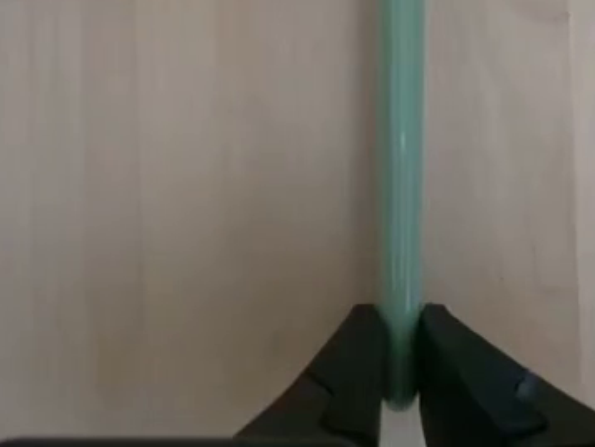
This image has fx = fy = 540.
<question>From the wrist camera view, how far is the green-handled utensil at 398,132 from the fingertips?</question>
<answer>40 millimeters</answer>
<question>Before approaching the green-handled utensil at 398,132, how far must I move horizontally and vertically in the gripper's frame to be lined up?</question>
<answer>1 millimeter right, 36 millimeters up</answer>
